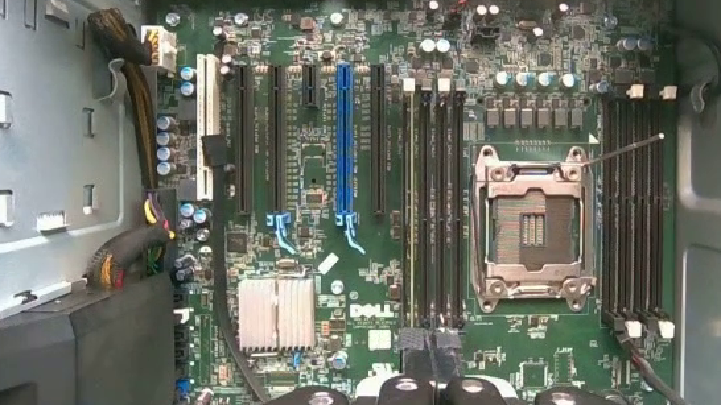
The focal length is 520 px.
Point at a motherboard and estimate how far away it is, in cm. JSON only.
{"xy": [433, 173], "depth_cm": 32.0}
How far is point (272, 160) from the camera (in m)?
0.316
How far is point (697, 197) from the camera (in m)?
0.311
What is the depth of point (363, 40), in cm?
32.0
